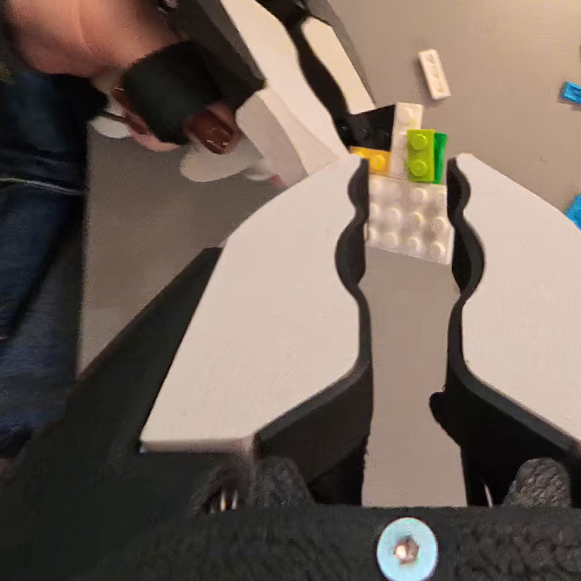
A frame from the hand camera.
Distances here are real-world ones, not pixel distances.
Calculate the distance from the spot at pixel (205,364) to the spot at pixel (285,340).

That's roughly 1 cm.

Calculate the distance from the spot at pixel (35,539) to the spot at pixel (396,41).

That's roughly 24 cm.

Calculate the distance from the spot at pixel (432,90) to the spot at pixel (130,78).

That's roughly 14 cm.

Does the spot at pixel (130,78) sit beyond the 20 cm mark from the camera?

no

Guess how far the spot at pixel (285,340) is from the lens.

The spot at pixel (285,340) sits about 8 cm away.

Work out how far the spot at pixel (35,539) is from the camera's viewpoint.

It's about 7 cm away.

